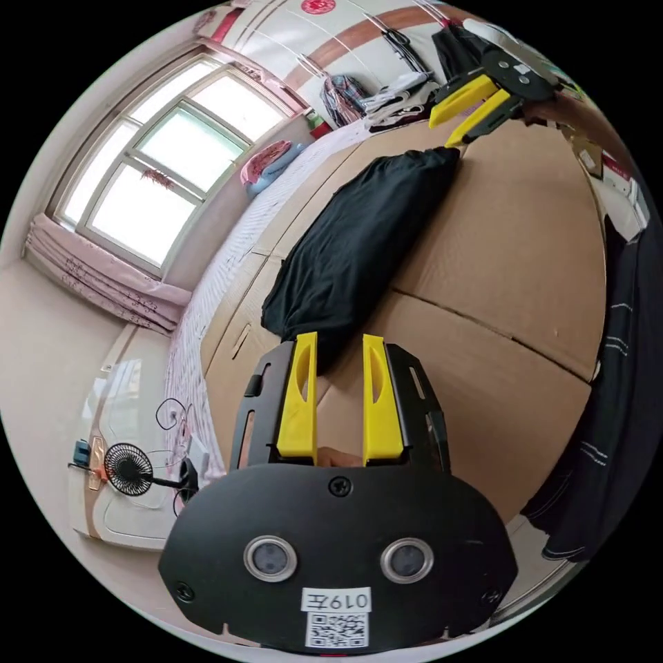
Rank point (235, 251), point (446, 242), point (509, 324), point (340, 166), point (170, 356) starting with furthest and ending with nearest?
1. point (170, 356)
2. point (235, 251)
3. point (340, 166)
4. point (446, 242)
5. point (509, 324)

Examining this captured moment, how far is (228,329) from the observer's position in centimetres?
67.3

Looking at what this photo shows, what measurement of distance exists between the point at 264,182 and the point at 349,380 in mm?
2267

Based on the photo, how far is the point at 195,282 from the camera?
195.0 centimetres

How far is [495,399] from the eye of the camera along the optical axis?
153 millimetres

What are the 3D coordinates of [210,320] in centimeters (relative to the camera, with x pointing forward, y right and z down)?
(96.9, -69.7, -8.1)

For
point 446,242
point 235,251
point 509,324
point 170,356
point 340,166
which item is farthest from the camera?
point 170,356

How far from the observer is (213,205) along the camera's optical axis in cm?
172.2

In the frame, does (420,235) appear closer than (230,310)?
Yes

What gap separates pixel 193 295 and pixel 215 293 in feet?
3.433

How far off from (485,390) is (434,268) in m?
0.171

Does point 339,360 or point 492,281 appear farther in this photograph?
point 339,360

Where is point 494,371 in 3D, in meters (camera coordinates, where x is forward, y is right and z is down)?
(0.162, 0.169, 0.038)

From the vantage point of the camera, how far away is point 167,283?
1753 mm

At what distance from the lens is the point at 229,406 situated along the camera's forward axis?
48.3 centimetres

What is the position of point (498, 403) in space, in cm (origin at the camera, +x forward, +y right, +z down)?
(15.0, 16.8, 7.0)

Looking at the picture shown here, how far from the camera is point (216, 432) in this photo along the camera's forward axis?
50.0 cm

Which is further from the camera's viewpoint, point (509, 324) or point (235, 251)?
point (235, 251)

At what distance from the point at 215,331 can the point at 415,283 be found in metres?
0.839

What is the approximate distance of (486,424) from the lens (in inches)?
5.93

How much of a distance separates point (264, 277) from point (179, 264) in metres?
2.067

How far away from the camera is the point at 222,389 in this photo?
547 millimetres

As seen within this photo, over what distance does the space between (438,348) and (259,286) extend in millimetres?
579
